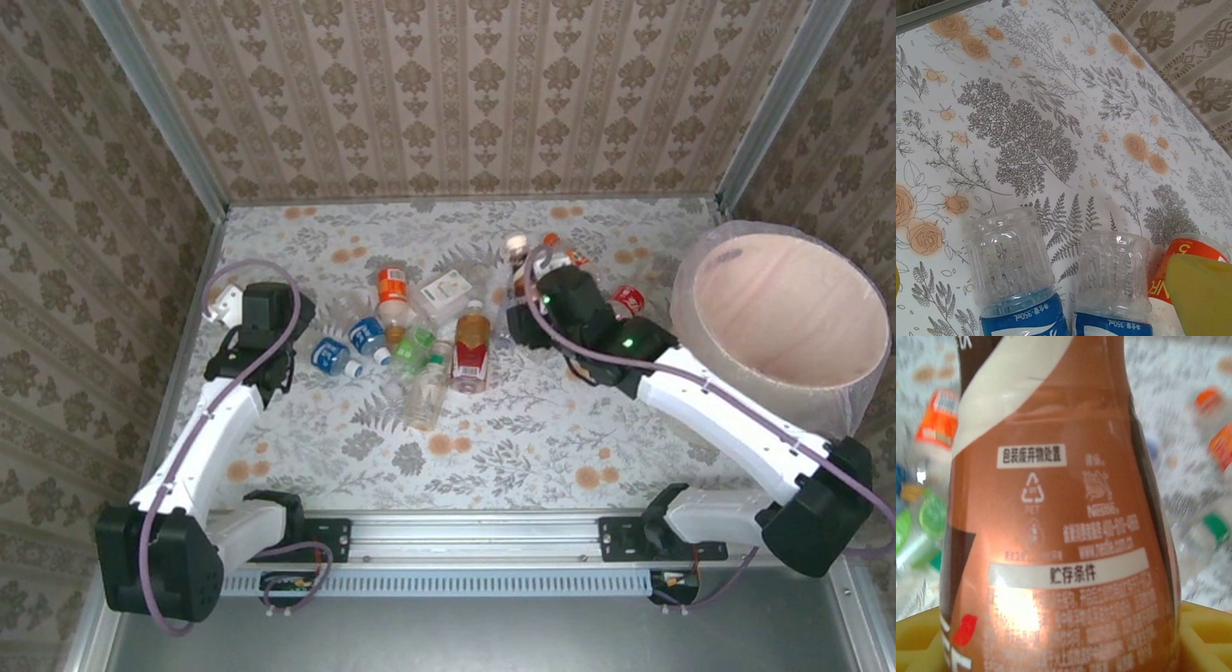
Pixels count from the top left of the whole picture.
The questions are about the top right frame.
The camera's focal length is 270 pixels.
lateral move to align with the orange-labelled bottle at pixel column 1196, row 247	17.3 cm right
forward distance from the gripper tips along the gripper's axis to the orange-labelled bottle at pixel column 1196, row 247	14.8 cm
